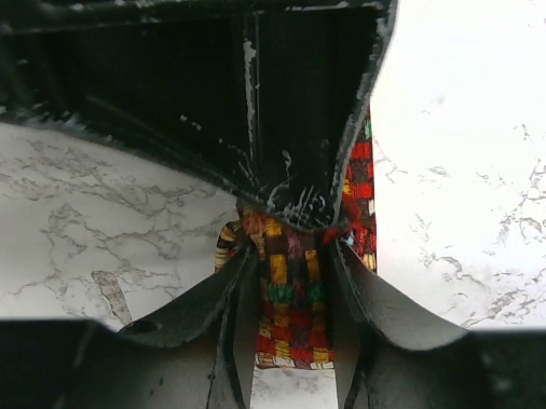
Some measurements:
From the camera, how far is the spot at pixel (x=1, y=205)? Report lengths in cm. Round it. 17 cm
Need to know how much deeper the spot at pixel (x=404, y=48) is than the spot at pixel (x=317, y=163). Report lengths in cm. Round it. 3 cm
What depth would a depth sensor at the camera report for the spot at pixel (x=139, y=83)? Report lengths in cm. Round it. 9 cm
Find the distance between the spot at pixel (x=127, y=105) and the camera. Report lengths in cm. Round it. 9 cm
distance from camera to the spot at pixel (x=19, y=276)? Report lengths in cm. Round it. 18 cm
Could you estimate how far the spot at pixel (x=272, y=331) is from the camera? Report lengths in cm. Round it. 15 cm
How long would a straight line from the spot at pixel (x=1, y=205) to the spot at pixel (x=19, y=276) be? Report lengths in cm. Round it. 3 cm
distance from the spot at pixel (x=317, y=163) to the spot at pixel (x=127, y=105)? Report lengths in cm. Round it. 5 cm
